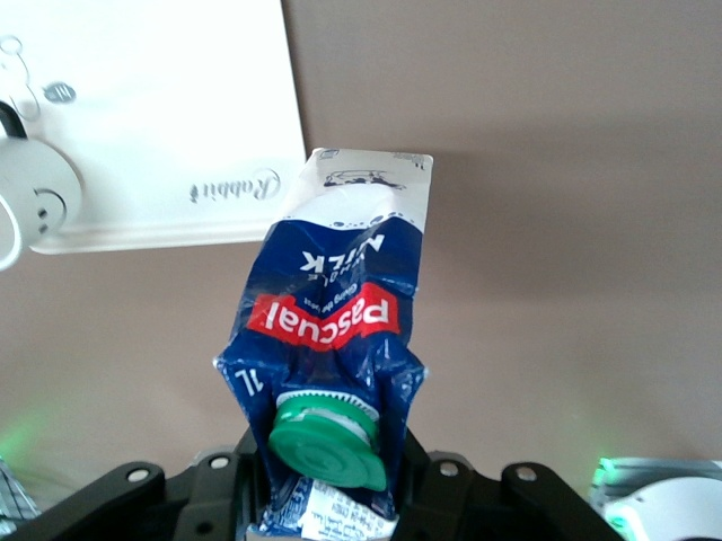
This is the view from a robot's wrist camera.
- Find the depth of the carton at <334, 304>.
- 147 mm
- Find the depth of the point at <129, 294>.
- 462 mm
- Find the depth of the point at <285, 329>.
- 130 mm
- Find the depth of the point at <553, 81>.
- 328 mm
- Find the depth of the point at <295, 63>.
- 336 mm
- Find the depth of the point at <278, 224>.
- 179 mm
